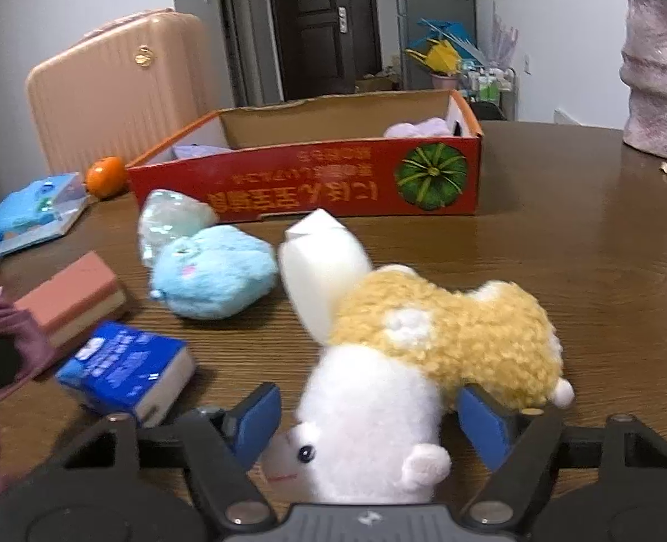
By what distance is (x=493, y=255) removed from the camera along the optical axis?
11.34 inches

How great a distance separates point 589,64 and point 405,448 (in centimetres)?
137.6

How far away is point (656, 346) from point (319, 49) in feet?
16.013

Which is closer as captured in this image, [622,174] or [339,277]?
[339,277]

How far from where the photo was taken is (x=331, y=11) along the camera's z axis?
13.270 ft

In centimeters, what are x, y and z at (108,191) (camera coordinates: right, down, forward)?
(-32.0, -11.5, 52.1)

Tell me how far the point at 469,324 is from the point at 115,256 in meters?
0.358

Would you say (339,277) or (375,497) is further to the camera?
(339,277)

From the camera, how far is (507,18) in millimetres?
1757

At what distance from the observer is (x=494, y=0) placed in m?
1.919

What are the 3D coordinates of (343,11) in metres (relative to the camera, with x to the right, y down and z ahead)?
(0.045, -2.924, 4.031)

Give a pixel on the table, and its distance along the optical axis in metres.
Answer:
[622,292], 0.232 metres

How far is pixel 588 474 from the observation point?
12.8 centimetres

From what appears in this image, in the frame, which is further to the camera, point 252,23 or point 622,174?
point 252,23

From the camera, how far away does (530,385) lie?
0.126 meters

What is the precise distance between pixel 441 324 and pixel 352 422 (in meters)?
0.044

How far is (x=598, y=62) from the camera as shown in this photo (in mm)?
935

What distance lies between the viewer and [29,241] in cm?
43.6

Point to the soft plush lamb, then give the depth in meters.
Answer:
[426, 348], 0.127 meters
